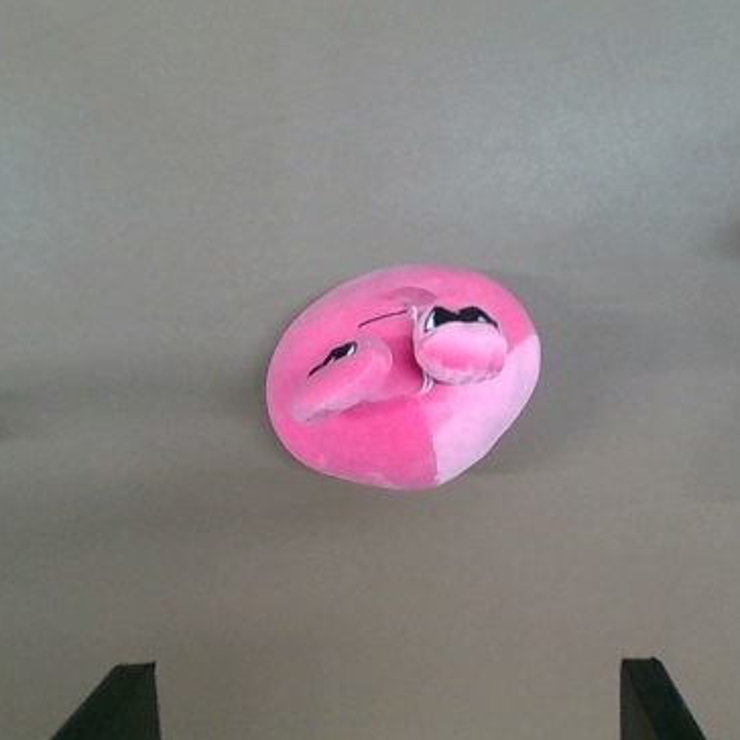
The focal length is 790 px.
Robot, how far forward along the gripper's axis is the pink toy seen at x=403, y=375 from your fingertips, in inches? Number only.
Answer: 11.6
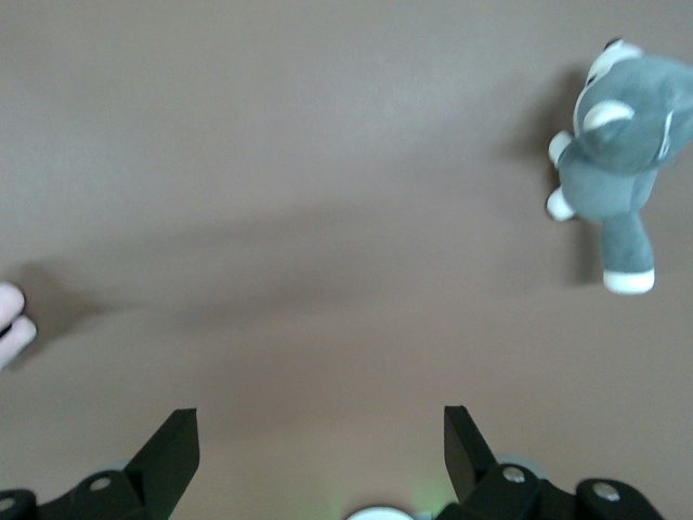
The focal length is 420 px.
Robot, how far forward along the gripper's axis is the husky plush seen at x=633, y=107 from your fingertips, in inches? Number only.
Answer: 9.9
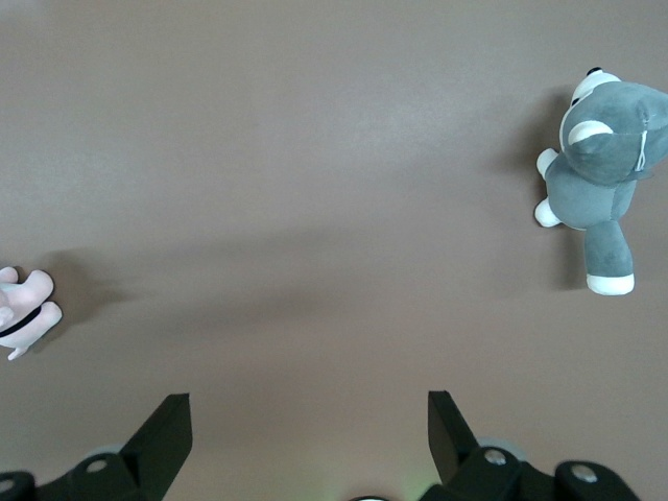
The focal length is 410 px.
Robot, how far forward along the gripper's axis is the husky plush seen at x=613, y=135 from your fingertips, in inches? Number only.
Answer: 11.1
